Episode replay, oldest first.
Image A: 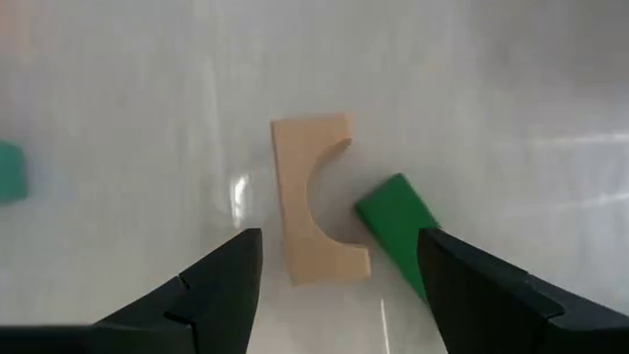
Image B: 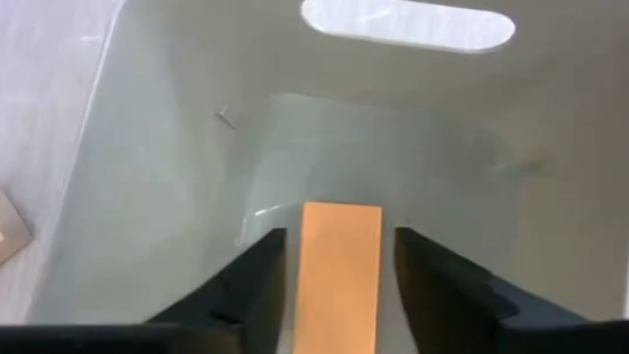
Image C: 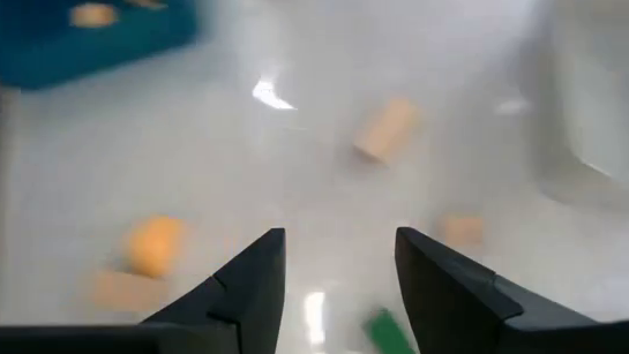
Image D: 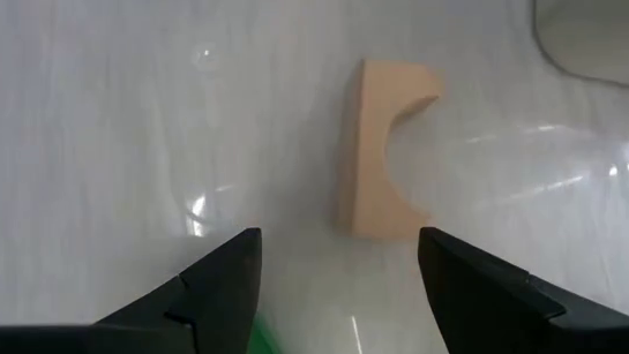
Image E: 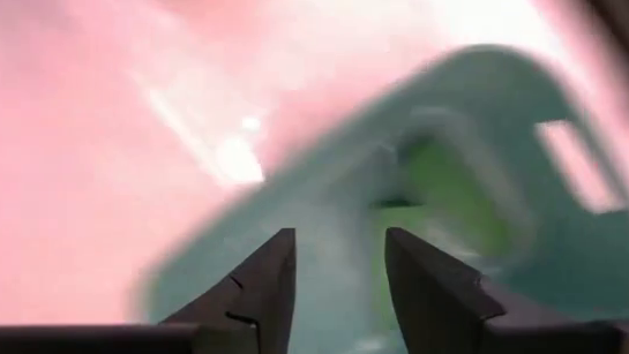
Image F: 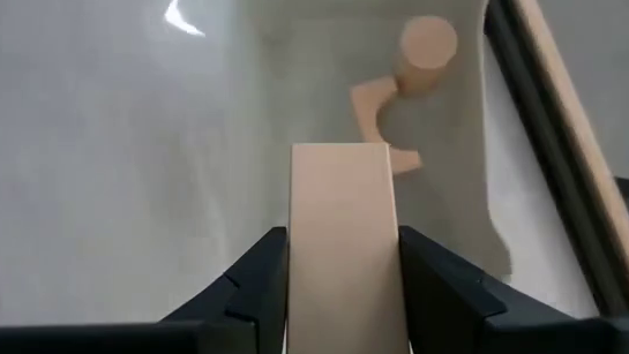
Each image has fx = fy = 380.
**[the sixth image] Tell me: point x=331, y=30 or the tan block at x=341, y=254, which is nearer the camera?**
the tan block at x=341, y=254

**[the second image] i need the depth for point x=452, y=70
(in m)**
0.130 meters

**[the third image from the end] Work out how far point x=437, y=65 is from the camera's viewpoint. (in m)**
0.169 meters

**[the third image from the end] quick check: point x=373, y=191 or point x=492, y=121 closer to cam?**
point x=373, y=191

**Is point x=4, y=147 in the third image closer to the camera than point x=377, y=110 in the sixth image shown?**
no

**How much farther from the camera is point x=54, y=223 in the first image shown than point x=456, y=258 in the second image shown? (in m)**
0.078 meters

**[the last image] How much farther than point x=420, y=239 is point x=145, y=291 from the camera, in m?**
0.175 meters

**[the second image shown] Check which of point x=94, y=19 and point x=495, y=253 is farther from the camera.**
point x=94, y=19

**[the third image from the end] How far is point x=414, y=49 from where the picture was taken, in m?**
0.169 meters

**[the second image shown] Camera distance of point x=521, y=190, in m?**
0.152 meters

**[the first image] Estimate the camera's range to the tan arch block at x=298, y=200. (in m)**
0.143 meters

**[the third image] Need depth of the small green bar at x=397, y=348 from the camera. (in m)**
0.282 meters

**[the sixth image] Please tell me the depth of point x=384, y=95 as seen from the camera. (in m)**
0.253 meters

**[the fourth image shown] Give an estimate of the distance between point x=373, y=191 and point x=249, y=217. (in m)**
0.053 meters

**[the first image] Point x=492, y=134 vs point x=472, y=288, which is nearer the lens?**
point x=472, y=288

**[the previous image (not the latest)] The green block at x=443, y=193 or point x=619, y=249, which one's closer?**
point x=619, y=249

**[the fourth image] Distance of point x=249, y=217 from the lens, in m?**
0.152 meters

